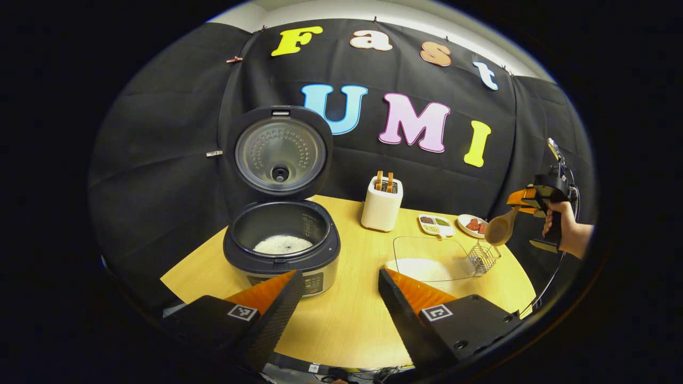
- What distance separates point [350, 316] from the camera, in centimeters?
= 27.1
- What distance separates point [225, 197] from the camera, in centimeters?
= 86.7
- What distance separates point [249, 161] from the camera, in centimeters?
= 34.6
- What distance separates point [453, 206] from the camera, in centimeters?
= 83.9
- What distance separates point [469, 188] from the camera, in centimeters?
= 78.0
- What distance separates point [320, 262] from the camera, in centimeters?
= 25.5
